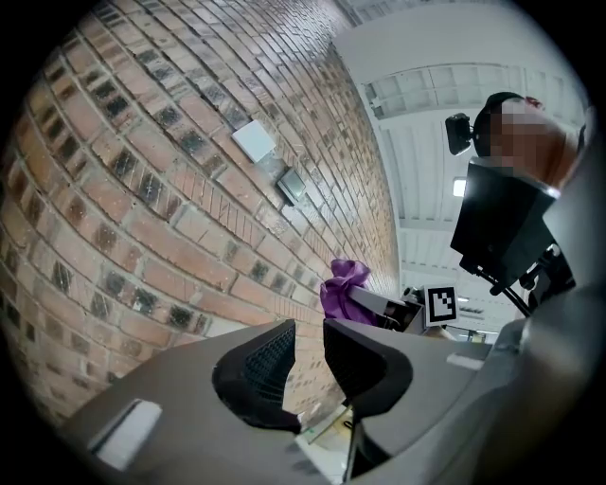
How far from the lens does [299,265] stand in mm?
465

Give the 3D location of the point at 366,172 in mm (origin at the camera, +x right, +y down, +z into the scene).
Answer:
(398, -437, 813)

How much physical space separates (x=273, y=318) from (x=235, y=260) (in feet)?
0.74

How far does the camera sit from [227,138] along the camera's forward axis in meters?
0.26

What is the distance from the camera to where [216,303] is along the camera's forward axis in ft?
0.93

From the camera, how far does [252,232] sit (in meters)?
0.34

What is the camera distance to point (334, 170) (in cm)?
56.1

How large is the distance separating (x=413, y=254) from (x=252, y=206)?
9.409 ft

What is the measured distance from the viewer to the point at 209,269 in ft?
0.89

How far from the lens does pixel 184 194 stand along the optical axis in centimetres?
22.2

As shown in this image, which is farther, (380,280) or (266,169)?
(380,280)

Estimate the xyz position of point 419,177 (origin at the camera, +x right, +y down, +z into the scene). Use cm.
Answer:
(131.6, -73.0, 128.3)

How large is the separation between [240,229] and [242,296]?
0.553ft

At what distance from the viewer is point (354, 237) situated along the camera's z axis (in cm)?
74.4

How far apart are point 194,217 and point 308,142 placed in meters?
0.42

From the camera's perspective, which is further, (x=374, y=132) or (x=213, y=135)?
(x=374, y=132)

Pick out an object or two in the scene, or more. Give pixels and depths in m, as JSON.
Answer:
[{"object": "control panel", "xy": [292, 187], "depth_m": 0.396}]
